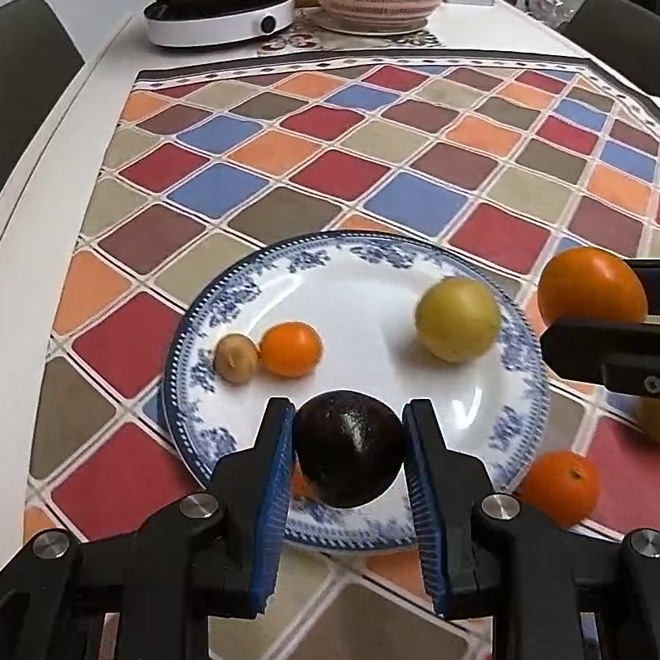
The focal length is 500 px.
Quick one: in the image, is the blue-and-white plate located at (356, 287) right of the small yellow fruit located at (234, 353) or left of it?
Answer:
Right
Tell me whether the small orange located at (563, 485) has to head closer to the camera or farther from the camera to reach the blue-and-white plate located at (356, 287).
Answer:
Farther
Across the image, toward the blue-and-white plate located at (356, 287), which way does the small orange located at (563, 485) need to go? Left or right?
Answer:
Left
Does the yellow-green fruit located at (460, 319) appear to the left or to the right of the small orange located at (563, 485) in the frame?
Answer:
Left
Is the 3 cm opening of the gripper too small for the yellow-green fruit located at (460, 319)? Yes or no?
Answer:
Yes
